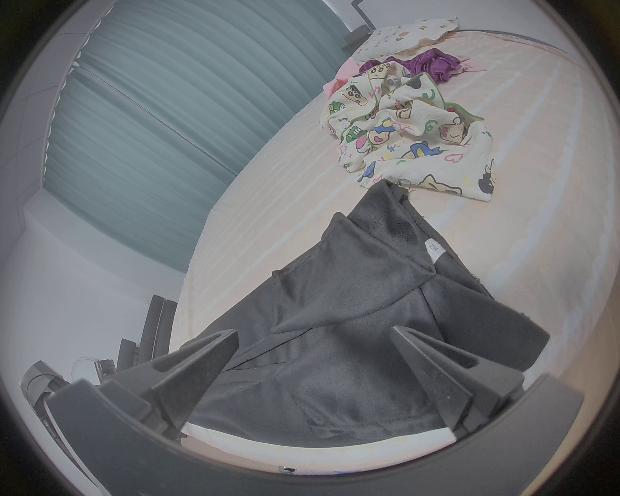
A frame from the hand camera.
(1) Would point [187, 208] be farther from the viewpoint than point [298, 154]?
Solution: Yes
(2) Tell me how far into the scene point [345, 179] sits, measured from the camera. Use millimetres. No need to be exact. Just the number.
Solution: 260
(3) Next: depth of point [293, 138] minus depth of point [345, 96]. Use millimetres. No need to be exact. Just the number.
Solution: 383
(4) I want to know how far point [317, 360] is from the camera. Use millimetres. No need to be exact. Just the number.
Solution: 136
